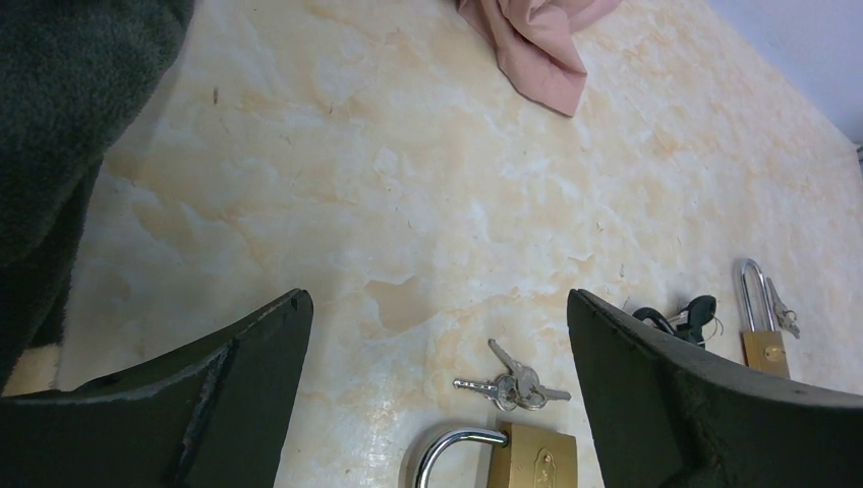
* **the brass at (762, 341) axial distance ahead of gripper:** 10.6 cm
* **the key at (499, 390) forward separation from the gripper tips along the gripper's axis:** 1.6 cm
* **gripper tip distance to the padlock at (534, 454):** 13.7 cm
* **lateral correction for the brass at (762, 341):** right
